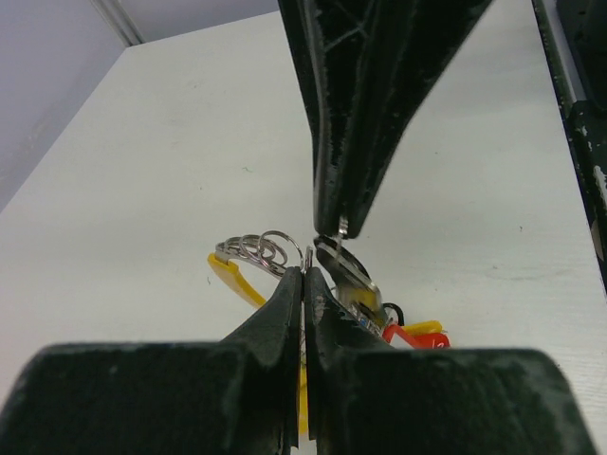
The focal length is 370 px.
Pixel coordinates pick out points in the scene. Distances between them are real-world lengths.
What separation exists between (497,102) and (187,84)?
1.433ft

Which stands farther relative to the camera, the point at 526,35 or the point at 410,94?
the point at 526,35

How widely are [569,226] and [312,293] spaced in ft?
0.819

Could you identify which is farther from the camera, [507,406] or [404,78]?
[404,78]

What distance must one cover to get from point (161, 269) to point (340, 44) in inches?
13.68

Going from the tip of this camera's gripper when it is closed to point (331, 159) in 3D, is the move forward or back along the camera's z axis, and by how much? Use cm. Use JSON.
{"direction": "back", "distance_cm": 6.6}

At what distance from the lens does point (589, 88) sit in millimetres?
327

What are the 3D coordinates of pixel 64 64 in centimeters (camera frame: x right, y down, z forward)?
(-43.0, -28.5, 64.3)

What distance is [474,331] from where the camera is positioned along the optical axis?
0.249 m

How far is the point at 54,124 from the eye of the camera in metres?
0.614

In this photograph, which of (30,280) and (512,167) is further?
(30,280)

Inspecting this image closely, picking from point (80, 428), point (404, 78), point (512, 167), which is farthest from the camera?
point (512, 167)

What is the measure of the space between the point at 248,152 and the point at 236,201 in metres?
0.073

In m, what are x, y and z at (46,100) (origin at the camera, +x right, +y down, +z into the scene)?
(-0.440, -0.211, 0.614)

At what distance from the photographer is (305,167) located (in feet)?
1.272

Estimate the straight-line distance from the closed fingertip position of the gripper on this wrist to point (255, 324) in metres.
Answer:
0.061

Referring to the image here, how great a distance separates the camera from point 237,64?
1.823ft

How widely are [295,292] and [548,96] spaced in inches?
14.08

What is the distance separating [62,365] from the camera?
0.107 ft

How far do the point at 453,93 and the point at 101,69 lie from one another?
2.131 feet

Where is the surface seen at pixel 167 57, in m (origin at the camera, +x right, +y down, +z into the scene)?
(-0.250, -0.298, 0.646)

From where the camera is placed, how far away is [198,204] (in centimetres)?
40.5

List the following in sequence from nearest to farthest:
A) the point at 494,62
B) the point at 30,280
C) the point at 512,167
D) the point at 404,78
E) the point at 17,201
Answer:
1. the point at 404,78
2. the point at 512,167
3. the point at 494,62
4. the point at 30,280
5. the point at 17,201

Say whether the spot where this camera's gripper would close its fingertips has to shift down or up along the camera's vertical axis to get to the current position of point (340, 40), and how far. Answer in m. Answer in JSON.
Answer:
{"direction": "up", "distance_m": 0.052}

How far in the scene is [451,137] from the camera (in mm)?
351

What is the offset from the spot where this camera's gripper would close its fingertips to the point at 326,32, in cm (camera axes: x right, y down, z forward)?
(0.5, -5.3, -8.6)

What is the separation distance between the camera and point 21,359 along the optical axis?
0.357m
